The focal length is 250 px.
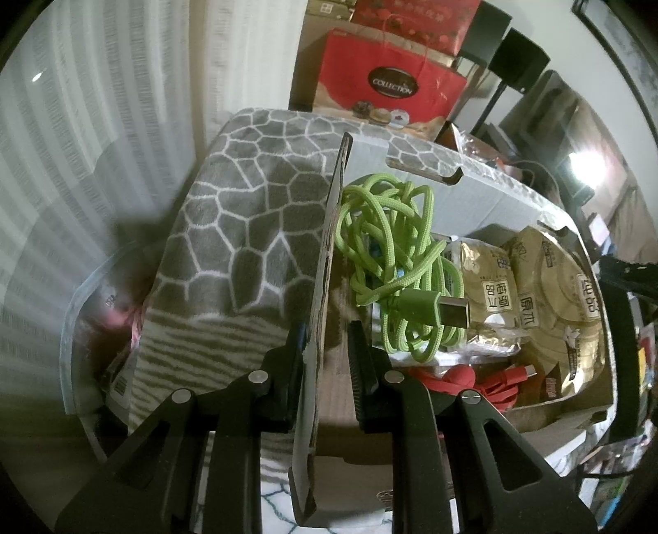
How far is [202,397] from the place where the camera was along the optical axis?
6.9 cm

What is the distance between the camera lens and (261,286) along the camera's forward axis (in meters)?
0.15

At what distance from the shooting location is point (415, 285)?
4.33 inches

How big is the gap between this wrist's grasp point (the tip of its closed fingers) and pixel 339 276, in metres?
0.04

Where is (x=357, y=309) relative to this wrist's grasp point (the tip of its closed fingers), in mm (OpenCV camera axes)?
(18, -8, 18)

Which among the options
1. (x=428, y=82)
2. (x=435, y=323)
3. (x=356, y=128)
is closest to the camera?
(x=435, y=323)

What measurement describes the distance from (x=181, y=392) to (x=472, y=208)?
0.20 meters

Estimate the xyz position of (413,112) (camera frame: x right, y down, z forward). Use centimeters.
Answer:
(20.9, -36.7, 50.9)

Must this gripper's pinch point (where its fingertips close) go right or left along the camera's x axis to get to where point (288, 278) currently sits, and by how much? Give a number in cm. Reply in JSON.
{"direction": "left", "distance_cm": 2.3}

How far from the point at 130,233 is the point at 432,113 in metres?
0.67

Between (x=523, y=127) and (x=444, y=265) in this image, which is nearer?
(x=444, y=265)

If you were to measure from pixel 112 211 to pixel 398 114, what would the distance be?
0.61 metres

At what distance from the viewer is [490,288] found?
140 mm

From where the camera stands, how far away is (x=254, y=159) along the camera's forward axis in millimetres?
197

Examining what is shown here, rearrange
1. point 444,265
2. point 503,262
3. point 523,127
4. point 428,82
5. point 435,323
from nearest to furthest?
point 435,323
point 444,265
point 503,262
point 428,82
point 523,127

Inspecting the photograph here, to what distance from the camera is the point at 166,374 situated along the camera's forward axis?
11.1 cm

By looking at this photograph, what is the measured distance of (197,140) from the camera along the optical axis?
279 mm

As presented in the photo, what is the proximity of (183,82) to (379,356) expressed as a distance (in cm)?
31.8

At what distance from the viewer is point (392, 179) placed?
0.14 meters

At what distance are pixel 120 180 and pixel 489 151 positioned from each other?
0.92m

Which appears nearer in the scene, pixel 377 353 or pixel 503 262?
pixel 377 353

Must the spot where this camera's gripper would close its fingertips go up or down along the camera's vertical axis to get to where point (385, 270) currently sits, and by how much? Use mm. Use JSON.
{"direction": "up", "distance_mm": 32}

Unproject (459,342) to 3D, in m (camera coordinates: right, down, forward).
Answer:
(0.069, 0.041, 0.116)

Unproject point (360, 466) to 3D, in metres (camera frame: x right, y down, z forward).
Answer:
(0.017, 0.105, 0.101)

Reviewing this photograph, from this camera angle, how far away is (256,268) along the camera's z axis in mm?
153

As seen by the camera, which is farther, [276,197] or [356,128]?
[356,128]

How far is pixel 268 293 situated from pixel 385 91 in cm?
54.4
